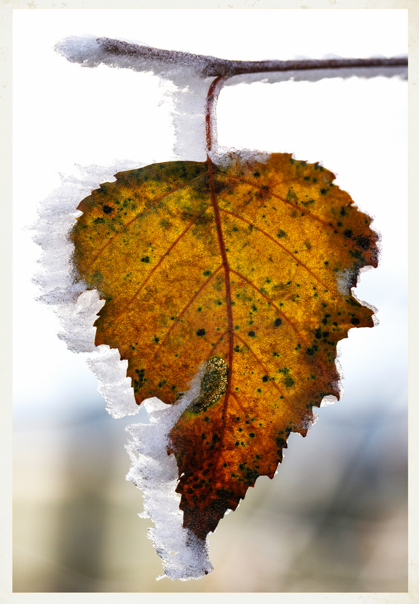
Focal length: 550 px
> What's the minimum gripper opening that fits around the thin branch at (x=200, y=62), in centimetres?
0.2 centimetres
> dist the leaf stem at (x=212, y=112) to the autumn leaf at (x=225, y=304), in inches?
The distance is about 0.9 inches.
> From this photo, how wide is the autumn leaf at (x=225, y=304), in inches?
1.6 inches wide.
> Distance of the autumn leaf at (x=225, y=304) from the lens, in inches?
The autumn leaf at (x=225, y=304) sits about 2.6 inches away.
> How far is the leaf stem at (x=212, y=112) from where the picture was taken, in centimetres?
Its depth is about 6.8 centimetres.
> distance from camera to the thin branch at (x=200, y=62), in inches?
About 2.6 inches.
